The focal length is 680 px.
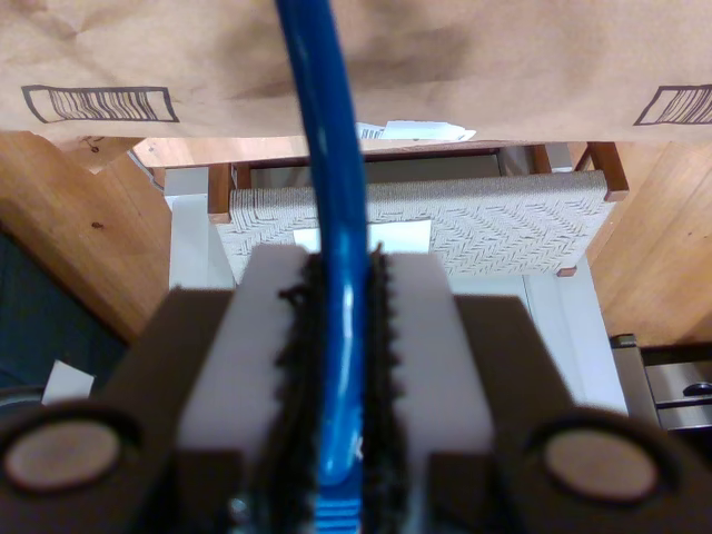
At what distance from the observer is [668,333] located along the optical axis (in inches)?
120.02

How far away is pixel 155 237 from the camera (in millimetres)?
2256

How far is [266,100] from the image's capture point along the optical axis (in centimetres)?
37.5

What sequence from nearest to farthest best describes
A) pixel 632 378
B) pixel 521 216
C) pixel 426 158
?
pixel 521 216, pixel 426 158, pixel 632 378

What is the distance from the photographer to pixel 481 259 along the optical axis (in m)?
1.646

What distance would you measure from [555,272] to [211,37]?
4.923 ft

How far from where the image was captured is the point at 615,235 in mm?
2301

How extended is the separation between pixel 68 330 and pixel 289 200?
136.5 centimetres

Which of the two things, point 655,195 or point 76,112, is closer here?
point 76,112

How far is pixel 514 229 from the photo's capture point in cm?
153.3

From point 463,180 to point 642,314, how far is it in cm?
176.7

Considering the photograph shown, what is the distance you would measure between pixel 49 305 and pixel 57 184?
0.516 metres

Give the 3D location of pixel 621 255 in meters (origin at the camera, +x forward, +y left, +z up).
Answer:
(2.415, -0.911, 0.032)

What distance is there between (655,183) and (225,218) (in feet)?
4.421

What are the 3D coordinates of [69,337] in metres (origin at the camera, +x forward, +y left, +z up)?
(2.393, 1.032, -0.257)

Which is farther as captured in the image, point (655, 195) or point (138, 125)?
point (655, 195)

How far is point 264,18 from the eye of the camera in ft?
1.078

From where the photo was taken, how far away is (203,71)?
355 mm

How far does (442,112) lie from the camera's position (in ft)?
1.293

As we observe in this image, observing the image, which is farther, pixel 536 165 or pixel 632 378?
pixel 632 378

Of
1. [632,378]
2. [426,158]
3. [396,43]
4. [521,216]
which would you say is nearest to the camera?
[396,43]

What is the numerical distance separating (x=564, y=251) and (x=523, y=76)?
1324 millimetres

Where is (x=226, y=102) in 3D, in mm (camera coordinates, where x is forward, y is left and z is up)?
(374, 76, 89)
